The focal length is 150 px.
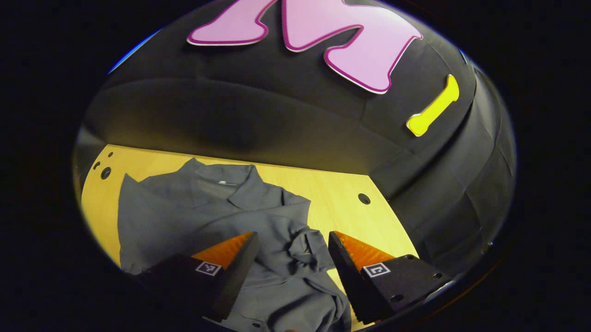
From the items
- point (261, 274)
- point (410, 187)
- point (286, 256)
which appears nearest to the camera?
point (261, 274)

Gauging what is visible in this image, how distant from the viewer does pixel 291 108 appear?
0.813ft

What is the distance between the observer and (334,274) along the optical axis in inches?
9.10

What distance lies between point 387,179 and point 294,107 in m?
0.58

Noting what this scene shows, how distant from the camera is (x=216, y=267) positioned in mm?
60

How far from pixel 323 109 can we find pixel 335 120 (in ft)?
0.14

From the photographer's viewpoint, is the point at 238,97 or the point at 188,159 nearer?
the point at 238,97

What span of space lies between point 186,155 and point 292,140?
12.05 inches

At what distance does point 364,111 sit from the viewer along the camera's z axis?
0.865 feet

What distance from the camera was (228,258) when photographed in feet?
0.26

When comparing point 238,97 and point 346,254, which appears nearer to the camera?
point 346,254

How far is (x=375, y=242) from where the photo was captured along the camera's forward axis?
0.32 metres

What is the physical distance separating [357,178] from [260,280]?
1.667 ft

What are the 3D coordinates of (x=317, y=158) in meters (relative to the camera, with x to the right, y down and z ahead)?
(0.063, -0.036, 0.418)

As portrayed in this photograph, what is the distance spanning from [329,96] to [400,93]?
16.5 cm

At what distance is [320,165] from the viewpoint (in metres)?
0.46

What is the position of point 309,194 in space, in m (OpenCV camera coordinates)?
(0.037, 0.077, 0.395)

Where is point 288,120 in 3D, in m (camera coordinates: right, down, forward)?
(-0.013, -0.110, 0.275)

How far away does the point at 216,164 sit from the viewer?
13.60 inches

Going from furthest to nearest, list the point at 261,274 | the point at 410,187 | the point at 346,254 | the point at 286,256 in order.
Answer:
the point at 410,187 → the point at 286,256 → the point at 261,274 → the point at 346,254

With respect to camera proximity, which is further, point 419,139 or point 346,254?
point 419,139

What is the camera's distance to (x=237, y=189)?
32.7 cm

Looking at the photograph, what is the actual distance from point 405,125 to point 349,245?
0.38 meters
